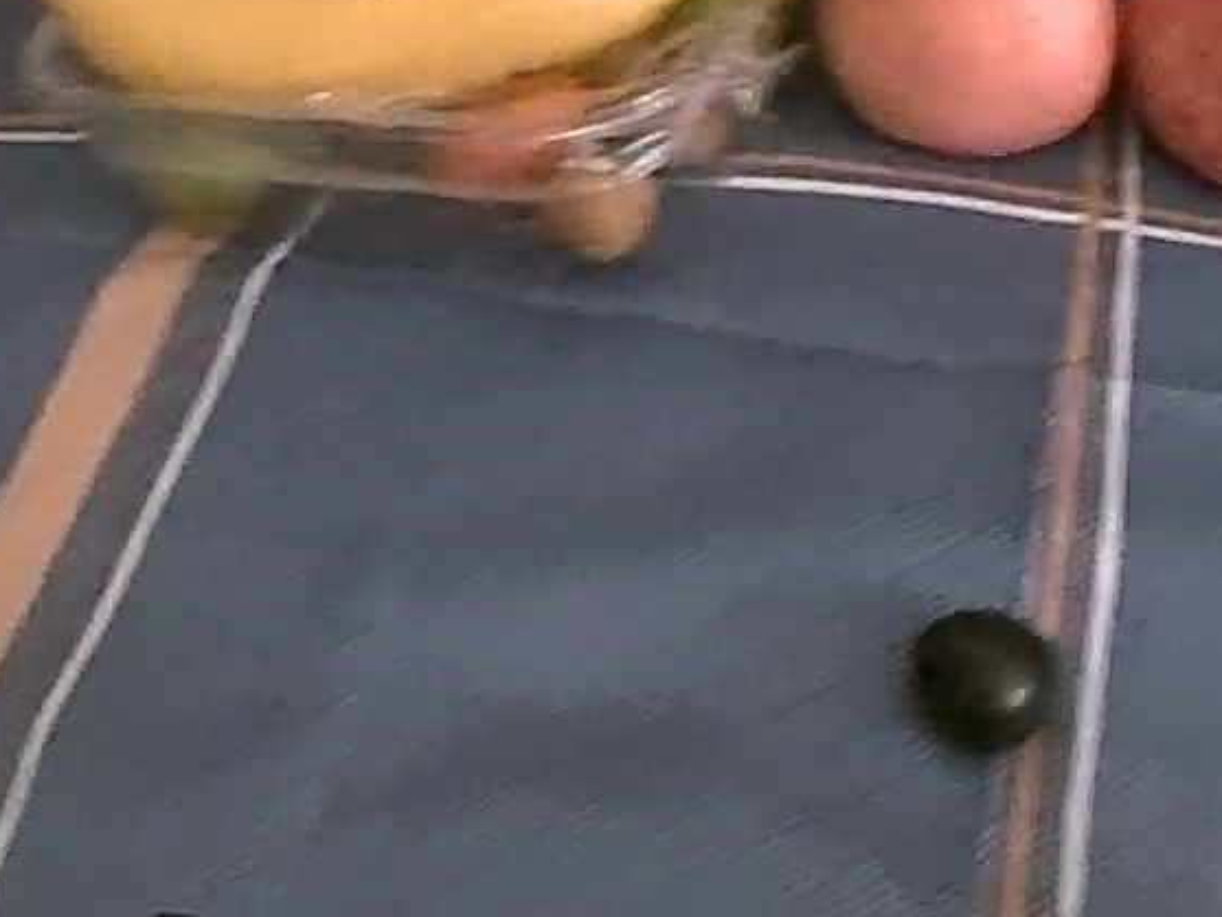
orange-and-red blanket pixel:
Orange-and-red blanket not visible
